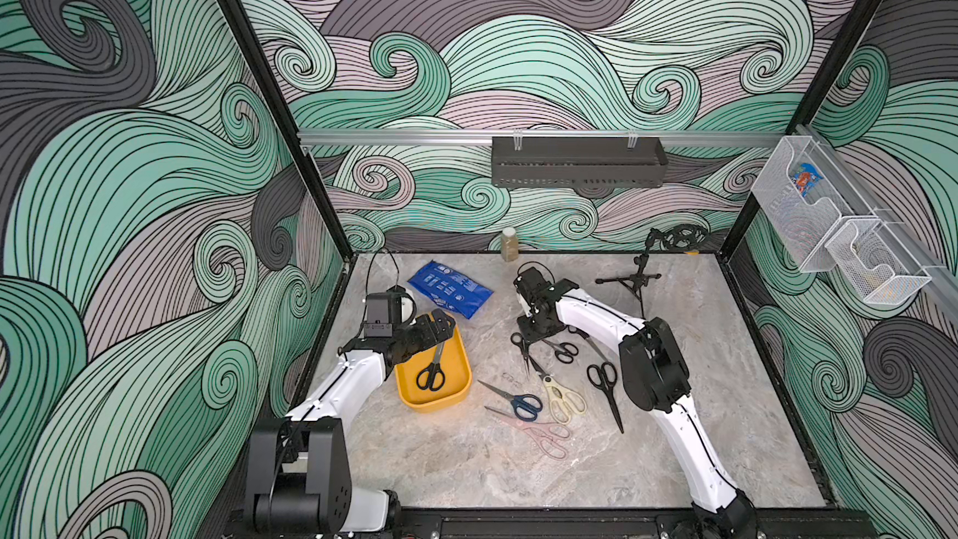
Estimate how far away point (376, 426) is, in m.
0.89
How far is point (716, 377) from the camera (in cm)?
96.9
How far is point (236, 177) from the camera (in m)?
0.80
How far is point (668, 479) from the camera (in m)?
0.82
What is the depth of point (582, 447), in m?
0.86
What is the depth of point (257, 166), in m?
0.87
